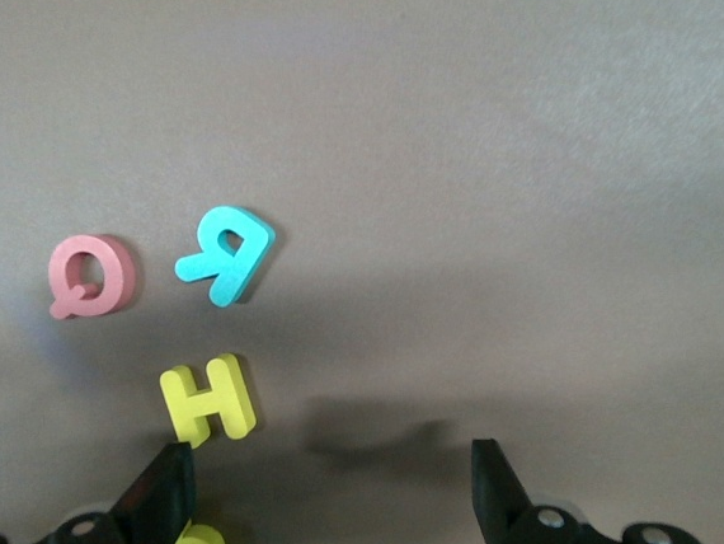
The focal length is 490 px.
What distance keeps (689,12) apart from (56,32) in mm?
223

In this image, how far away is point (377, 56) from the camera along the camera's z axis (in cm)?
16.8

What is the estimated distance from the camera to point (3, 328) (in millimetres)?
208

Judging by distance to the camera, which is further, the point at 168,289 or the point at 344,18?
the point at 168,289

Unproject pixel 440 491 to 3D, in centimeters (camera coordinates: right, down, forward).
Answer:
(2.9, 8.1, 18.1)

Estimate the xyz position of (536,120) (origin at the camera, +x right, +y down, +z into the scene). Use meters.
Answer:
(0.058, -0.050, 0.161)

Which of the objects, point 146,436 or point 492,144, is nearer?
point 492,144

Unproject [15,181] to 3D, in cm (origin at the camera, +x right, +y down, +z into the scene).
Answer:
(-14.1, -3.7, 19.9)

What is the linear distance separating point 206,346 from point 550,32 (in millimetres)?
165

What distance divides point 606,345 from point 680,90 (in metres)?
0.08

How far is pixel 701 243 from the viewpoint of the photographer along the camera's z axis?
0.511 feet

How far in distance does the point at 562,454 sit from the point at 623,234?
0.08 m

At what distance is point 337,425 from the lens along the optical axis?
185mm

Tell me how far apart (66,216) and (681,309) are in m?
0.23

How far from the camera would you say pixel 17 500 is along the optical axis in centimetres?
21.7

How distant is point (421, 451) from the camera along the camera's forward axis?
0.591 feet

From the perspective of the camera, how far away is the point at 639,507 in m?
0.17

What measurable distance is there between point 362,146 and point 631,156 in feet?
0.29

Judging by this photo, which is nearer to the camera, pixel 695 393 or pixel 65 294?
pixel 695 393

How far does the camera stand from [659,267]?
6.25 inches

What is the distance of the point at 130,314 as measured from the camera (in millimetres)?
196
